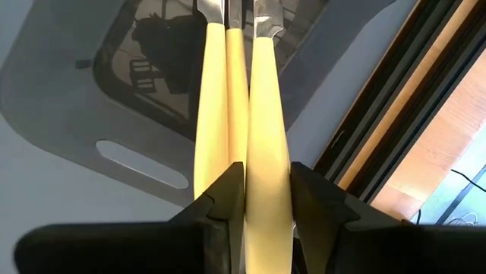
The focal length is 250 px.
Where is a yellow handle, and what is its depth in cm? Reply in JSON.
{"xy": [267, 171], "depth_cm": 9.8}
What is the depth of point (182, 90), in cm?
19.1
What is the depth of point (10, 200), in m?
0.191
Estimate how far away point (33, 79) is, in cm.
16.5
